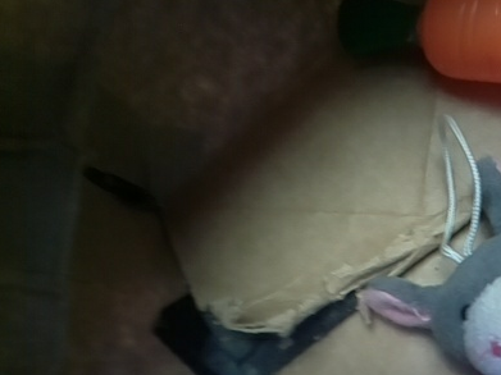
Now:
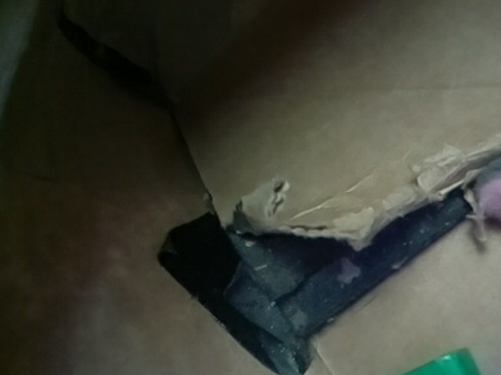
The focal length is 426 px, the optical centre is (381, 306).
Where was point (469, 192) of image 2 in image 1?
[360, 293]
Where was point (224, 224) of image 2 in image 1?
[199, 309]
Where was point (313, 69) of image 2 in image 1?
[263, 192]
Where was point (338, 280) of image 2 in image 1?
[278, 348]
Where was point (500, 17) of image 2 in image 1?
[389, 163]
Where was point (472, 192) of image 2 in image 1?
[362, 293]
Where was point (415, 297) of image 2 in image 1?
[331, 358]
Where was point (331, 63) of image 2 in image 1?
[275, 188]
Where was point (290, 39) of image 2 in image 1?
[246, 166]
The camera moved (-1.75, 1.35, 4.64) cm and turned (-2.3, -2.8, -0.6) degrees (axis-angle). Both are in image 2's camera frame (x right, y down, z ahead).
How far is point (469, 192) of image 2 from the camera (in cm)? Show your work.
In image 1: (360, 293)
Lens distortion: small
Corrected for the turn = (360, 293) rotated by (2.3, 2.8, 0.6) degrees = (381, 276)
Parallax in x = 381 - 469 = -88 px
Pixels from centre = 381 - 381 = 0 px
Depth = (focal length · move right - pixels from centre · move ahead) / parallax = (426 · (-1.75) - 0 · 4.64) / (-88) = (-745.5 - 0) / (-88) = -745.5 / (-88) = 8.5 cm
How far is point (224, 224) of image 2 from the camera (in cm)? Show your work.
In image 1: (199, 309)
Lens distortion: small
Corrected for the turn = (199, 309) rotated by (2.3, 2.8, 0.6) degrees = (223, 290)
Parallax in y = 290 - 224 = 66 px
Pixels from centre = 290 - 306 = -16 px
Depth = (focal length · move down - pixels from centre · move ahead) / parallax = (426 · 1.35 - (-16) · 4.64) / 66 = (575.1 - (-74.24)) / 66 = 649.34 / 66 = 9.8 cm
